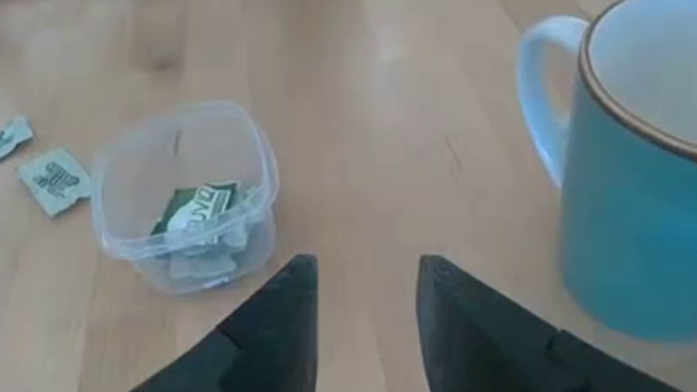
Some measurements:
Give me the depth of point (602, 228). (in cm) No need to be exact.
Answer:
Depth: 22 cm.
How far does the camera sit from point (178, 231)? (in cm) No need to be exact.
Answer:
Looks like 25 cm.
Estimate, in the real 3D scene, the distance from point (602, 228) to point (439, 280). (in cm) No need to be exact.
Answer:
~15 cm
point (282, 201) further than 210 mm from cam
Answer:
Yep
